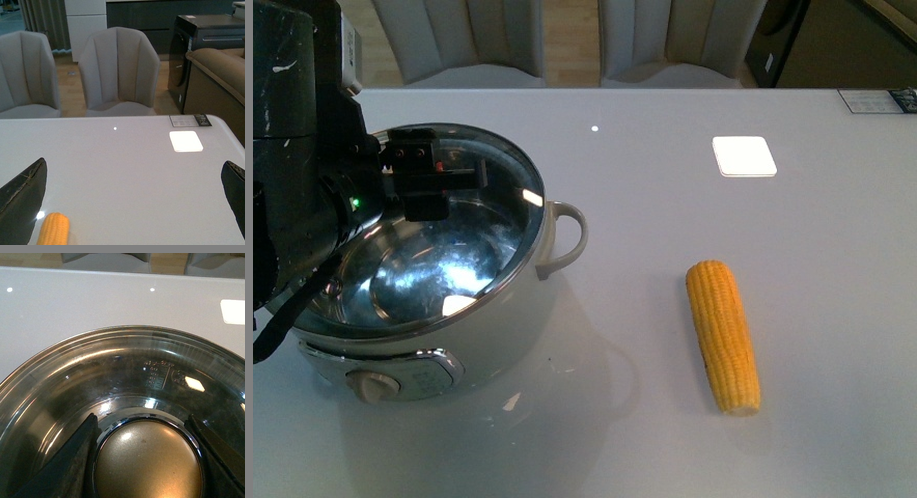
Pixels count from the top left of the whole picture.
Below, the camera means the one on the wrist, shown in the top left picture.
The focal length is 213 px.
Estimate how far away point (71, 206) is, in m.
0.475
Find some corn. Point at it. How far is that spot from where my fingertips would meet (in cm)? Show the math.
Where the fingertips would meet: pixel (133, 167), depth ≈ 10.0 cm
Corn: pixel (54, 227), depth ≈ 37.9 cm
Ahead = object depth - fingertip depth = 37.9 - 10.0 = 27.9 cm
Right of the fingertips ≈ -11.9 cm
Down from the fingertips ≈ 17.2 cm
Total distance = sqrt(ahead^2 + right^2 + down^2) = sqrt(27.9^2 + (-11.9)^2 + 17.2^2) = 34.9 cm
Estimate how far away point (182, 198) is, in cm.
49.7
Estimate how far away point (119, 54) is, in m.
1.158
